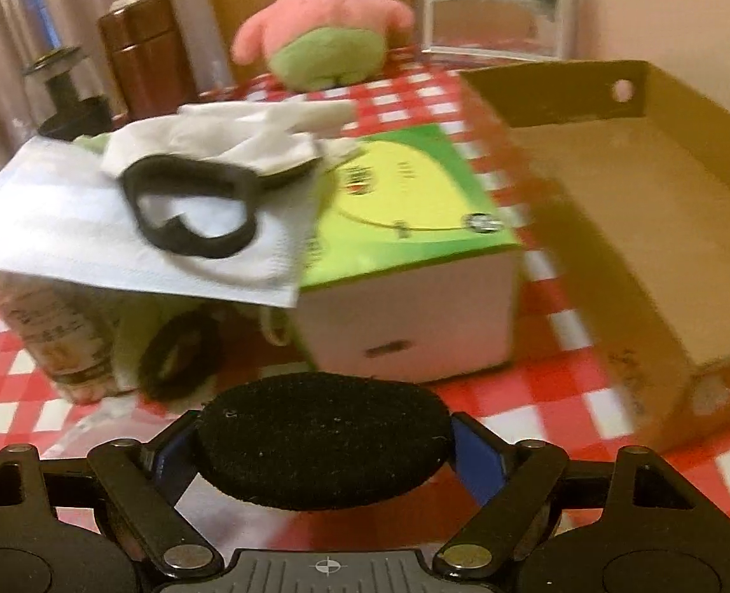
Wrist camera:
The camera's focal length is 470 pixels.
> Check whether the camera can see a pink starfish plush. True or false?
true
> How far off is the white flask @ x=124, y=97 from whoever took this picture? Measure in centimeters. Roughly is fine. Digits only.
not in this picture
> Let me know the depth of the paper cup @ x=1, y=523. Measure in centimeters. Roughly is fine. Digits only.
paper cup not visible
